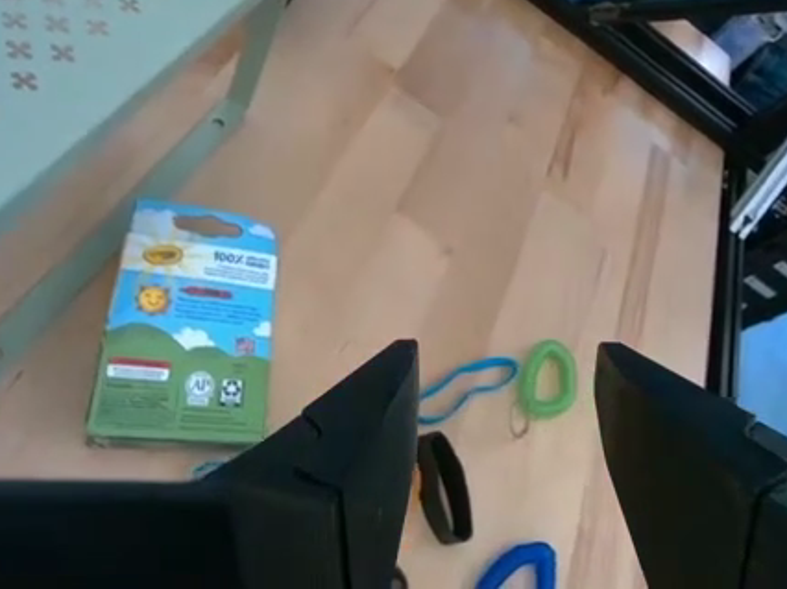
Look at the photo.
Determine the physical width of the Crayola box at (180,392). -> 7.1 cm.
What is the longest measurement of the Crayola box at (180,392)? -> 11.5 cm.
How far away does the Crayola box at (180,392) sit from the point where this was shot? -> 26.3 cm.
